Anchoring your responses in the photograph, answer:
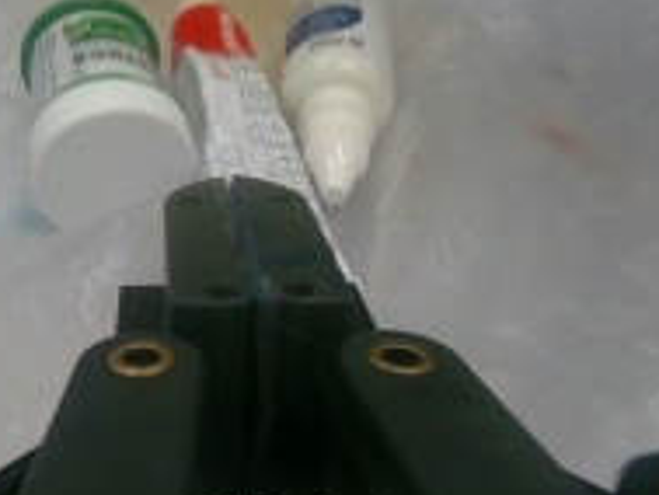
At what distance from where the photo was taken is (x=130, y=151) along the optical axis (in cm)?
17.6

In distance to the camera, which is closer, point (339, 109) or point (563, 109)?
point (339, 109)

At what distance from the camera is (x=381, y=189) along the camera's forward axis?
0.211 meters

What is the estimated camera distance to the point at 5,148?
206mm

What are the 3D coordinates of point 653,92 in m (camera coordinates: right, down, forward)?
(0.095, -0.046, 0.251)

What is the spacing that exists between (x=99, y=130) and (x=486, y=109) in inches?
4.71

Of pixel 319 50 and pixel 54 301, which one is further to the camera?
pixel 319 50

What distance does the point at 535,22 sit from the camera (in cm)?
27.4

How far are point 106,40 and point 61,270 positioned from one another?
0.060 metres

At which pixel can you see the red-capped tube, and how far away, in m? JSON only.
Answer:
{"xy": [228, 85], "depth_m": 0.193}

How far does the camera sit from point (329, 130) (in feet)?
0.685

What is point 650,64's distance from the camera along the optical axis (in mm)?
261

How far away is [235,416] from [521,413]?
10.0 centimetres

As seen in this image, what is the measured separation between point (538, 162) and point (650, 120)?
0.041m

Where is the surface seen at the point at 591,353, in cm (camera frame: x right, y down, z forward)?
(5.7, 2.4, 18.1)

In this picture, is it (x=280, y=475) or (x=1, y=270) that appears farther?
(x=1, y=270)

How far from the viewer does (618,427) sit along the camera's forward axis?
16.9 cm

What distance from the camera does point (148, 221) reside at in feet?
0.636
